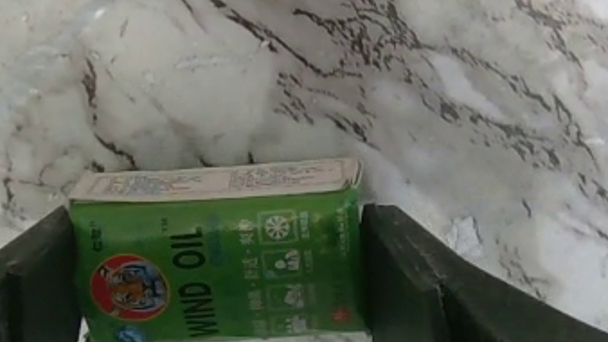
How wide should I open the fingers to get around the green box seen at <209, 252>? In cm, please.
approximately 3.3 centimetres

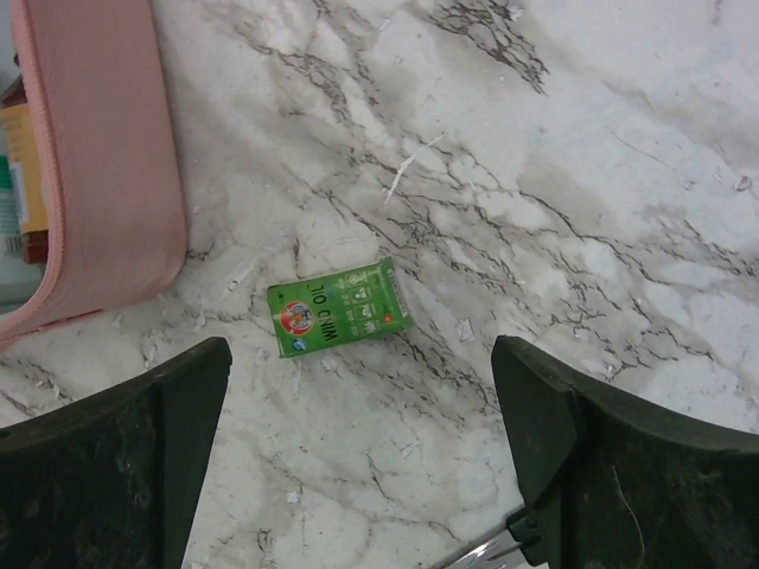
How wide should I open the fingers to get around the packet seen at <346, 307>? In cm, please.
approximately 3.1 centimetres

